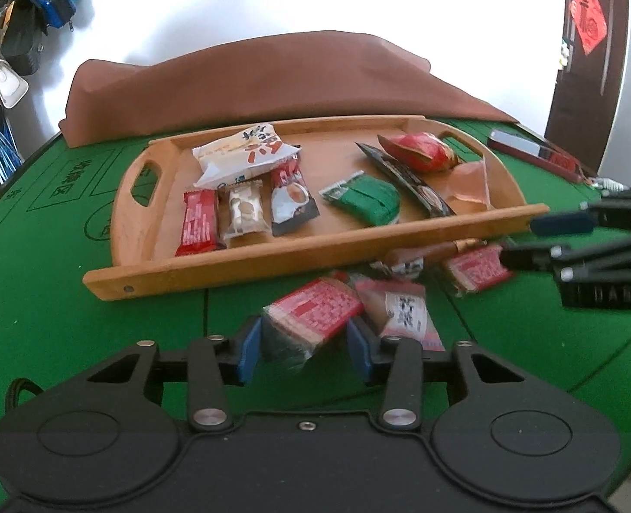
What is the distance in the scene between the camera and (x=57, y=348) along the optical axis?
6.34 inches

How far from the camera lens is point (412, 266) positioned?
204 millimetres

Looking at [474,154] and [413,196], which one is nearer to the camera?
[413,196]

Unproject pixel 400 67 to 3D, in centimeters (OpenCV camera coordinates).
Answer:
(16.1, -34.8, 51.2)

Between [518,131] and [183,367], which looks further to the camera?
[518,131]

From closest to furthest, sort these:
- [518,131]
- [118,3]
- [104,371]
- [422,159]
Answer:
[104,371] < [422,159] < [518,131] < [118,3]

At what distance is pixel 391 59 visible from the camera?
1.705 ft

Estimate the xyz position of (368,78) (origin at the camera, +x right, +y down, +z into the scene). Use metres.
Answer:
(0.097, -0.315, 0.508)

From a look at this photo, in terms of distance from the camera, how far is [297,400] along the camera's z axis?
0.497 feet

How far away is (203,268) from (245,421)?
0.463ft

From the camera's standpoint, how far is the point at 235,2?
2.263 ft

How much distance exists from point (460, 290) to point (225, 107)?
42.3 centimetres

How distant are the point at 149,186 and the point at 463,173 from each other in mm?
321

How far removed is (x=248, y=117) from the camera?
1.486 ft

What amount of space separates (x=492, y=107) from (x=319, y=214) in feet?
1.685

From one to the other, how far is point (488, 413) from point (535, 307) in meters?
0.180

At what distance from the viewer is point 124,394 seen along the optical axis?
6.2 centimetres

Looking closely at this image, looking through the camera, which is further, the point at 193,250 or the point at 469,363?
the point at 193,250

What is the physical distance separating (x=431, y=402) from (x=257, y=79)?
0.503m

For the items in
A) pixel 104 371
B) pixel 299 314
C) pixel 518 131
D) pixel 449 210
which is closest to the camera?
pixel 104 371

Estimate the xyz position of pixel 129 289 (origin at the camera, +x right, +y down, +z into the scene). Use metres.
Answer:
(-0.121, 0.023, 0.186)

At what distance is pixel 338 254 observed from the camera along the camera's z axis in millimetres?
207

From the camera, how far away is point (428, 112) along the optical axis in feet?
1.627
